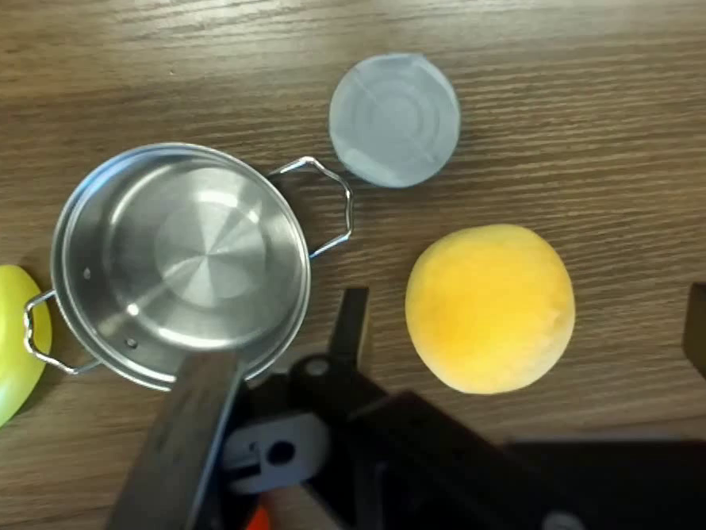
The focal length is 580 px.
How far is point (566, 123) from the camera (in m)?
0.255
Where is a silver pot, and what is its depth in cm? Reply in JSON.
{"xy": [182, 257], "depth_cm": 25.5}
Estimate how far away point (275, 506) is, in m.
0.286
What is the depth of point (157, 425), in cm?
9.7
